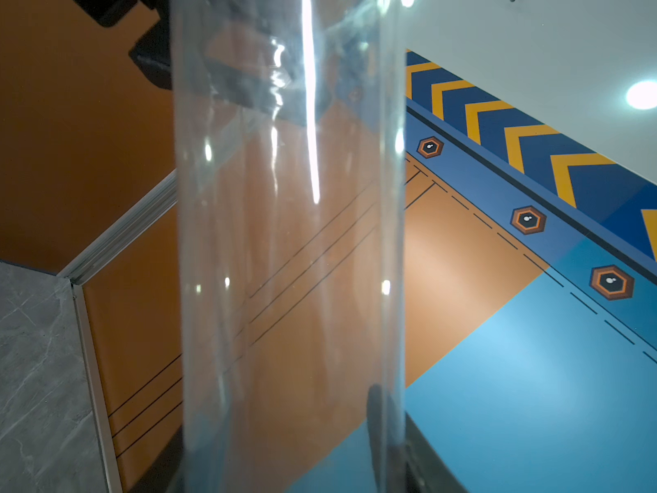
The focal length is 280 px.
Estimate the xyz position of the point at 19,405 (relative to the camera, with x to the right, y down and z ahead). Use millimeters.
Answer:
(-475, 229, 378)

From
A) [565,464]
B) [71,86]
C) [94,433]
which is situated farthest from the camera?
[94,433]

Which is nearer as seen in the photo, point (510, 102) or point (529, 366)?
point (529, 366)

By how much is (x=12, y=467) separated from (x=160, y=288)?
320 millimetres

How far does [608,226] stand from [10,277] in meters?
1.022

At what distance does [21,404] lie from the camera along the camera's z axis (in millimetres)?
381

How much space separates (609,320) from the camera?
15.99 inches

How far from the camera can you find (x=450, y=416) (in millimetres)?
406

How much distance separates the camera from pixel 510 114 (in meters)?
0.532

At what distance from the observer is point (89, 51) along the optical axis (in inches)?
15.92

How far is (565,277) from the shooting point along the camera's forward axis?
0.433 metres

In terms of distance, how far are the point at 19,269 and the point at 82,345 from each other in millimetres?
192

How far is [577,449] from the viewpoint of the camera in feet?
1.219

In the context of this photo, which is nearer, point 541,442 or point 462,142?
point 541,442

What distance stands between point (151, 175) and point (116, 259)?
22.5cm

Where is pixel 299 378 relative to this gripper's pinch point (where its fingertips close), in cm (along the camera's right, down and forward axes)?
(-0.1, -0.6, 0.0)

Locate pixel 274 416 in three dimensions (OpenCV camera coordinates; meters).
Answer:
(-0.016, 0.045, 0.078)

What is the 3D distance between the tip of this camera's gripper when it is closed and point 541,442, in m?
0.431

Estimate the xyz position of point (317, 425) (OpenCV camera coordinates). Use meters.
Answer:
(-0.004, 0.045, 0.076)

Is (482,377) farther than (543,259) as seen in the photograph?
No

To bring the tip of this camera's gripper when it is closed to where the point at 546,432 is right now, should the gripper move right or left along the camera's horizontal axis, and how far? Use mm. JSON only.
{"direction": "right", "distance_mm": 279}

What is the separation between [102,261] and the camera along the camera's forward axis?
0.640m

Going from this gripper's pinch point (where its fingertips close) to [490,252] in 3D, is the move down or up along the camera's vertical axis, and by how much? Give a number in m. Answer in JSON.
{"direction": "up", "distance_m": 0.040}

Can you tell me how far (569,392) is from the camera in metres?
0.390

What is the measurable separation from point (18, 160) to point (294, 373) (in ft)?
2.168

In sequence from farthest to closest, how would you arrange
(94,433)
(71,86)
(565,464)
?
(94,433) → (71,86) → (565,464)

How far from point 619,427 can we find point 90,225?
0.957 m
